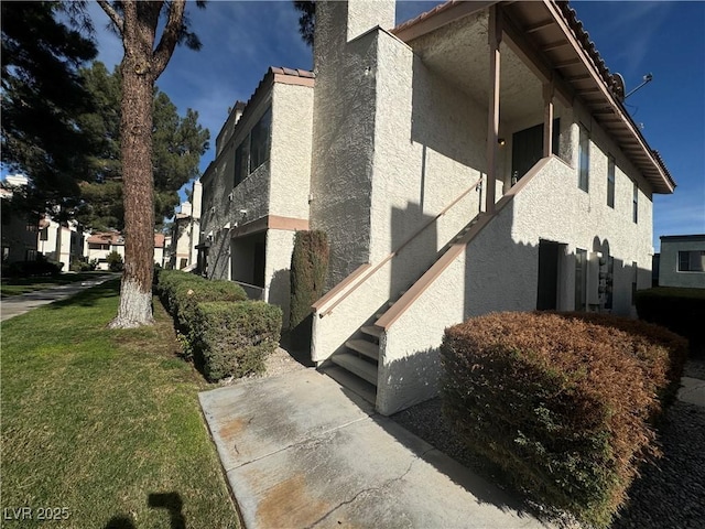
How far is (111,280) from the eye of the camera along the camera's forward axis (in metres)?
26.3

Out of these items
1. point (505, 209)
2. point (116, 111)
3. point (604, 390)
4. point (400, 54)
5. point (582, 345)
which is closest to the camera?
point (604, 390)

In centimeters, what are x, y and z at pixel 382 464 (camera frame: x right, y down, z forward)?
(31, 206, 313)

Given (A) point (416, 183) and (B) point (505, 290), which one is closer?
(B) point (505, 290)

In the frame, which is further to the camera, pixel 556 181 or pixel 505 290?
pixel 556 181

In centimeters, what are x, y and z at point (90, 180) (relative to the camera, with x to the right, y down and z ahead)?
(-2018, -650, 2344)

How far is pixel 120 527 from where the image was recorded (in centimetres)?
240

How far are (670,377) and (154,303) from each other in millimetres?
15424

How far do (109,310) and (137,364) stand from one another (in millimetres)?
7093

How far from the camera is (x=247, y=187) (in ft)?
34.7

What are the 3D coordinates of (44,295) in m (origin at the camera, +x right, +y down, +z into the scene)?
(-15.46, 1.58, 15.26)

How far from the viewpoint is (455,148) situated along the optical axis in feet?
27.5

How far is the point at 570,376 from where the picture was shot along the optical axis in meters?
2.27

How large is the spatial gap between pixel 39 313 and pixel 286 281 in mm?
8897

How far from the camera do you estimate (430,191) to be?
7.78 metres

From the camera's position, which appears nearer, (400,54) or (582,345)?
(582,345)

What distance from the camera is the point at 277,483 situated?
2.86 metres

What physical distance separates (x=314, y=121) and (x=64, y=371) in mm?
7770

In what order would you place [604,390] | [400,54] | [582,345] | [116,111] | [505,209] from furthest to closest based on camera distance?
1. [116,111]
2. [400,54]
3. [505,209]
4. [582,345]
5. [604,390]

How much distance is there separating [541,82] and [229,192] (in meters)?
11.8

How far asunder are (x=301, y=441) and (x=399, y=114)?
6.73 metres

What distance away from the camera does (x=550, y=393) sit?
2.29 meters

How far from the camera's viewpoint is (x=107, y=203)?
24.3 meters
